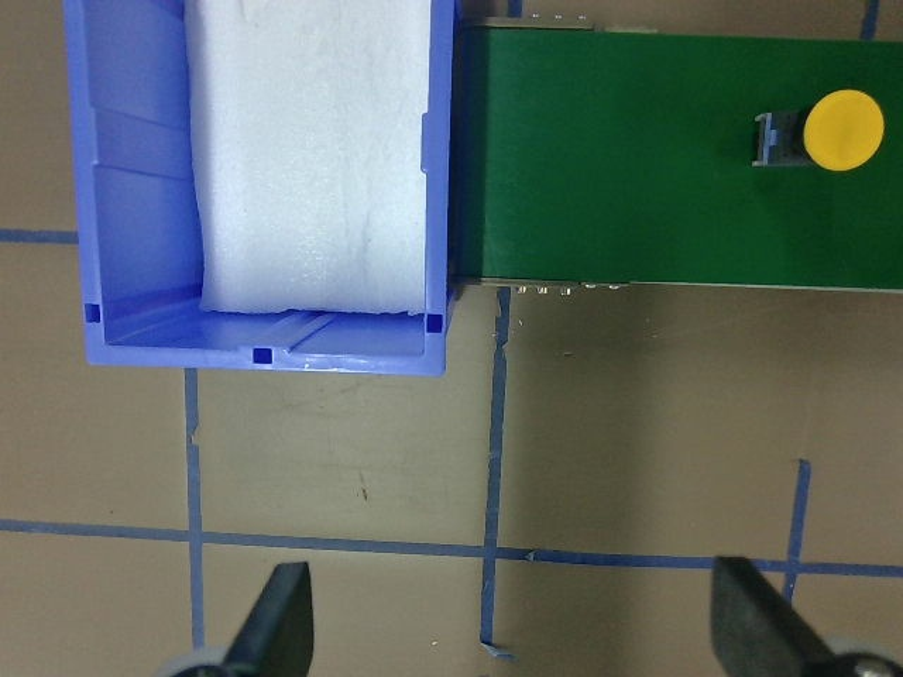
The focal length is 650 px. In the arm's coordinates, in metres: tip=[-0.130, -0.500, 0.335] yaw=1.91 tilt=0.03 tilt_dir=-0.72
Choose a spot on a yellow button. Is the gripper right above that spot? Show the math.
Yellow button: at (844, 126)
Going straight down, the gripper lands at: (487, 358)
Offset right in the picture ≈ 0.180 m
Offset up in the picture ≈ 0.139 m
Picture right, in the arm's axes = (cos(yaw), sin(yaw)) = (cos(1.91), sin(1.91)) = (-0.333, 0.943)
Picture up, in the arm's axes = (-sin(yaw), cos(yaw)) = (-0.943, -0.333)
Move = offset right * picture right + offset up * picture up = 0.180 * (-0.333, 0.943) + 0.139 * (-0.943, -0.333) = (-0.191, 0.123) m
Target = tip + move = (-0.130, -0.500) + (-0.191, 0.123) = (-0.321, -0.377) m
Distance to move = sqrt((-0.191)^2 + 0.123^2) = 0.227 m
Lined up (within 0.02 m)? 0.227 >= 0.02, so no
